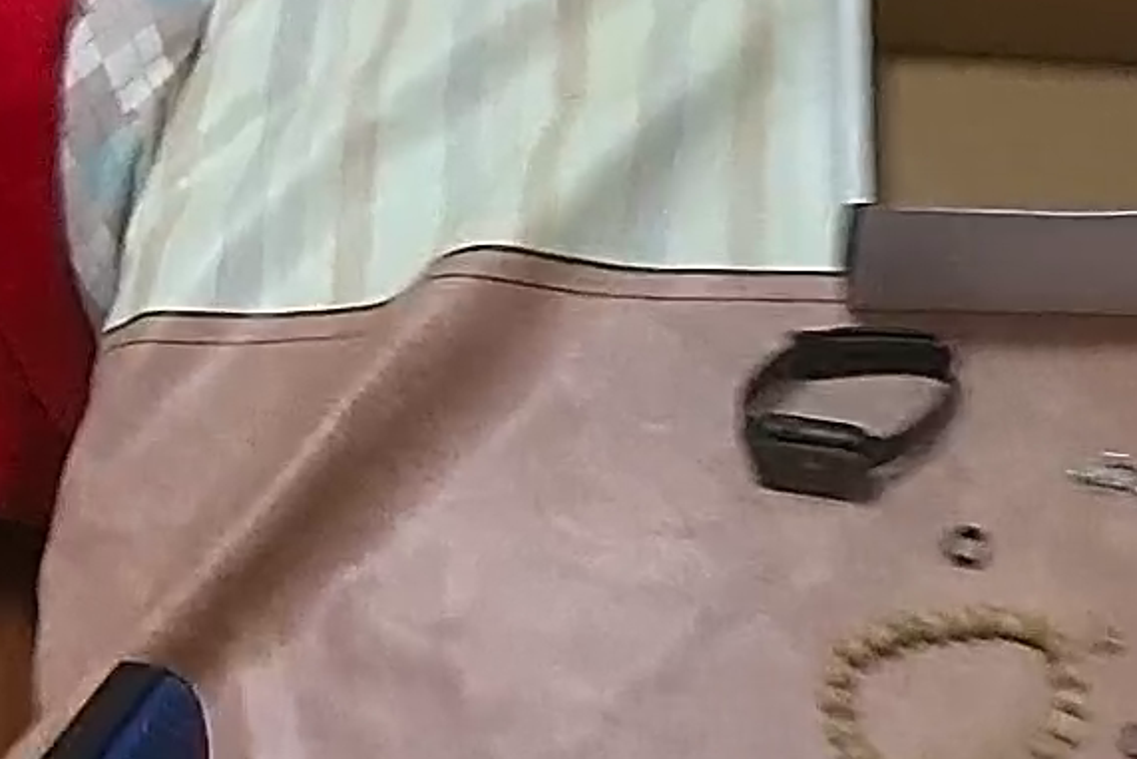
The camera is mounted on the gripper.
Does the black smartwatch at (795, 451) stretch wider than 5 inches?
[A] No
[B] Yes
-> A
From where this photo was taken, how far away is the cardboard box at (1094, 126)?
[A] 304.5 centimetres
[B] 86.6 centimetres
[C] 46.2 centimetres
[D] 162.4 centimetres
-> C
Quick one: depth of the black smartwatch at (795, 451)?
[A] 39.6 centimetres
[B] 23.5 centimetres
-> A
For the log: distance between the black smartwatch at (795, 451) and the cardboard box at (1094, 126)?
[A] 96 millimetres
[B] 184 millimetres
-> B
